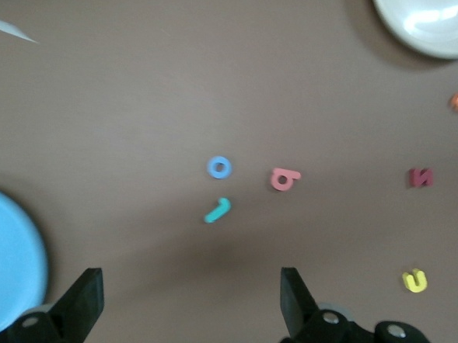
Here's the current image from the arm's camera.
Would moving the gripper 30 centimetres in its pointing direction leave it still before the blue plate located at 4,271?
nope
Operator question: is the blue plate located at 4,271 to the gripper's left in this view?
yep
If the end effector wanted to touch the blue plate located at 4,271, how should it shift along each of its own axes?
left by 21.0 centimetres / down by 6.9 centimetres / forward by 14.7 centimetres
